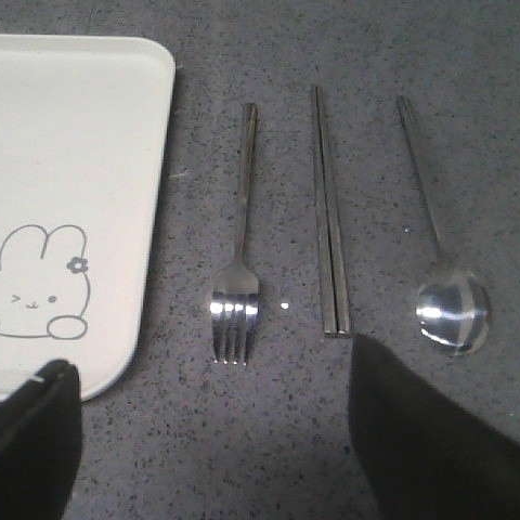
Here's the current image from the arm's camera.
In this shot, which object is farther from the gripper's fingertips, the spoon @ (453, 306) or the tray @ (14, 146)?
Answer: The tray
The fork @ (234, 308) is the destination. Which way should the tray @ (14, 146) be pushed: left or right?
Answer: Right
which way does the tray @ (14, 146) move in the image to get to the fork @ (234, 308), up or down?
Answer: Down
